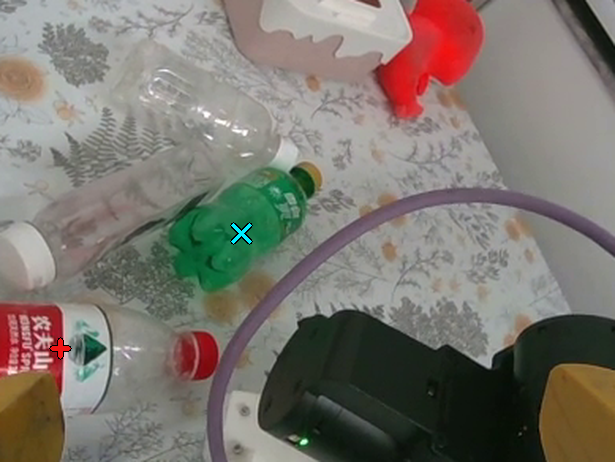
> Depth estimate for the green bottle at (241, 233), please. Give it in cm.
45.4 cm
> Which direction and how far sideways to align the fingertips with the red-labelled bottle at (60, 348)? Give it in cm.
12.4 cm left
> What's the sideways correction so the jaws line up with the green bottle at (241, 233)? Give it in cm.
4.0 cm left
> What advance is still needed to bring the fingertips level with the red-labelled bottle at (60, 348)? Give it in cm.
18.2 cm
